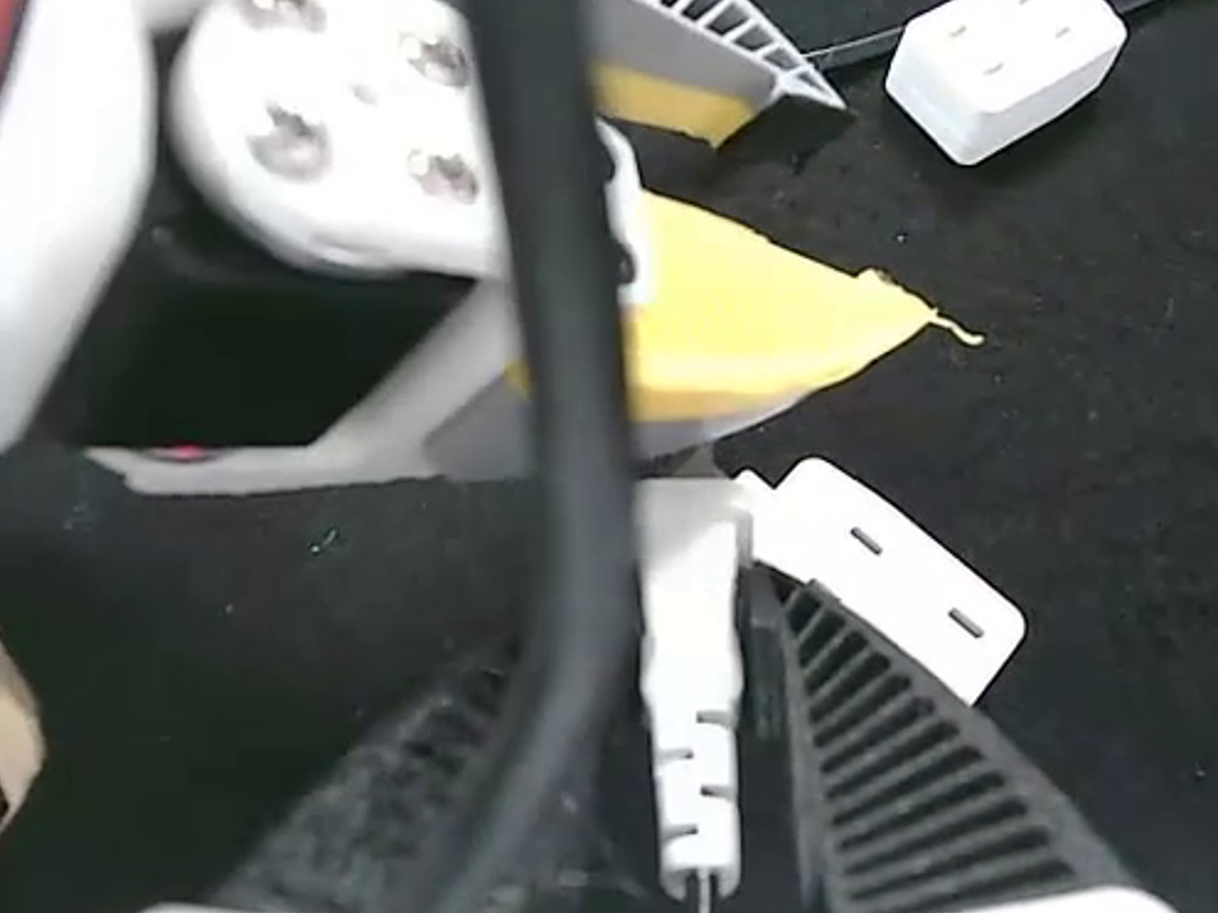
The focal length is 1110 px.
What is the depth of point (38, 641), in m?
0.184
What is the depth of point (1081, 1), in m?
0.244
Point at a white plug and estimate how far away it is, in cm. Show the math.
Position in the image: (1007, 57)
Edge pixels: (907, 111), (1105, 1)
Span in pixels = sqrt((1105 - 907)^2 + (111 - 1)^2) = 227 px
Real span ≈ 5.1 cm
Depth = focal length * real span / span in pixels = 1110 * 5.1 / 227 = 24.9 cm
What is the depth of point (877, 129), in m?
0.239
